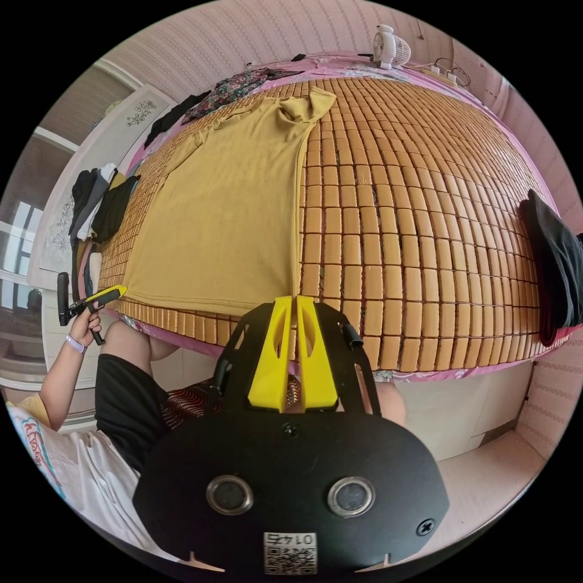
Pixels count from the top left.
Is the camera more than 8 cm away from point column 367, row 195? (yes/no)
Yes
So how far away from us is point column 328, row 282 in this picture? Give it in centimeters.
About 18.0 cm from the camera.
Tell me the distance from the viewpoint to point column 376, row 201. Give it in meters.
0.175 m.
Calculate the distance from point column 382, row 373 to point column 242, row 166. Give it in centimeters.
Close to 38.0 cm.
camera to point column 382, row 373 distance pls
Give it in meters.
I'd estimate 0.167 m.
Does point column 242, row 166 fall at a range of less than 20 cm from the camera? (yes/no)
No
